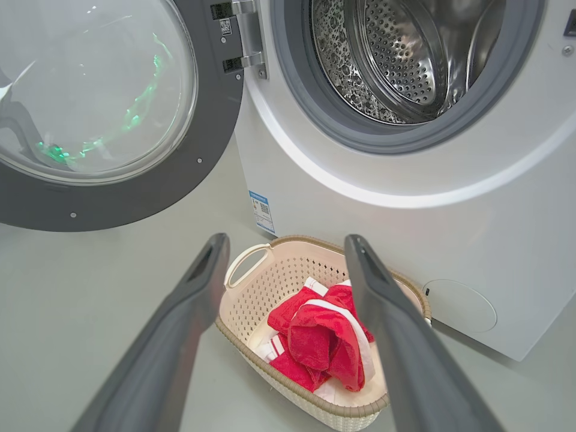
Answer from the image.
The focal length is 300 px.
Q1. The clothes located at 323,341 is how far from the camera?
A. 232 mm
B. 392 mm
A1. B. 392 mm

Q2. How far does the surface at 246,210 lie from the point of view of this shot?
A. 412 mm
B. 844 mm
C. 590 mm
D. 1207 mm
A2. B. 844 mm

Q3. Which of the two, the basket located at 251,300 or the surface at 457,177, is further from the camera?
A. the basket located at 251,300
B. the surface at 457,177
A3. A. the basket located at 251,300

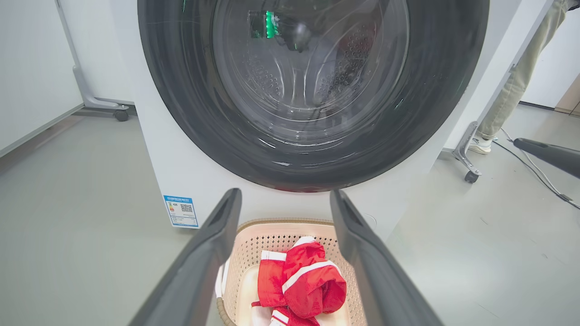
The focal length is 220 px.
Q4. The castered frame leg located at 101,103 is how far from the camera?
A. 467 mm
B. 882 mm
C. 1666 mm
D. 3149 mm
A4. B. 882 mm

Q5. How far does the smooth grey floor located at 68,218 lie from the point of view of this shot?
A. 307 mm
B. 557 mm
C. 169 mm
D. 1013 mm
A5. B. 557 mm

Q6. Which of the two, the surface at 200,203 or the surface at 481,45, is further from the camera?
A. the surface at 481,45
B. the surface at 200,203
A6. B. the surface at 200,203

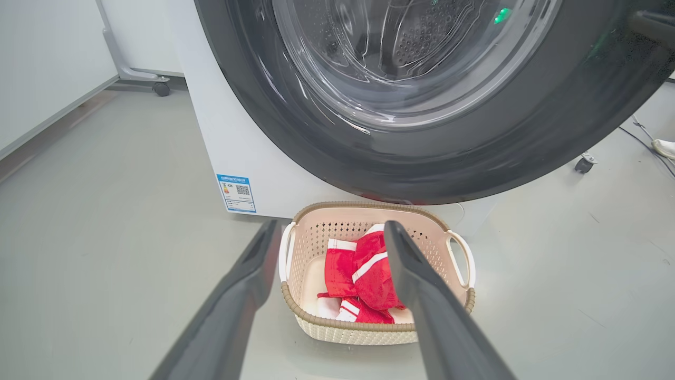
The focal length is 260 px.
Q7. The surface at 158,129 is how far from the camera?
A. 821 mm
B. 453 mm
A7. A. 821 mm

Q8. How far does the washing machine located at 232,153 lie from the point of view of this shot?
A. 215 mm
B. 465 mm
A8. B. 465 mm

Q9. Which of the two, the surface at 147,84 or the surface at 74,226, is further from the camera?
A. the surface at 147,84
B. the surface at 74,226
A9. A. the surface at 147,84

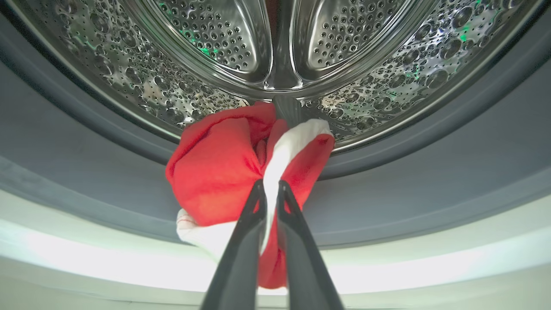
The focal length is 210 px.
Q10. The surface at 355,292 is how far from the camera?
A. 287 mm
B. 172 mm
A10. B. 172 mm

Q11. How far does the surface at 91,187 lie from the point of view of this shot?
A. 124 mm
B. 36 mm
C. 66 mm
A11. A. 124 mm

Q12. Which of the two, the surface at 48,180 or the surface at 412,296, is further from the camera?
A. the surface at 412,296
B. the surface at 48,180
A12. A. the surface at 412,296

